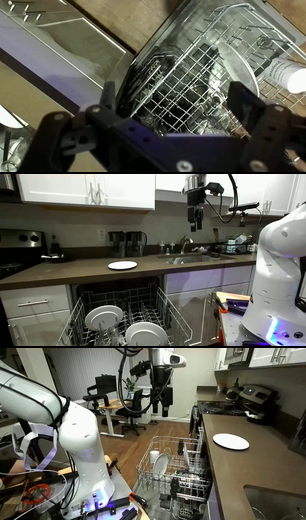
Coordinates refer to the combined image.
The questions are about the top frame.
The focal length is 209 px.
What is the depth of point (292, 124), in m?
0.107
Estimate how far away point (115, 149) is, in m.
0.096
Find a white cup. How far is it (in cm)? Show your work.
Pixel: (282, 73)
Edges: (281, 86), (295, 63)
Size in pixels = sqrt((295 - 281)**2 + (86 - 63)**2) = 27 px
Actual size ~ 7.8 cm
Distance from the camera = focal length * actual size / size in pixels = 209 * 7.8 / 27 = 60.4 cm
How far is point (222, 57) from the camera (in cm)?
71.5
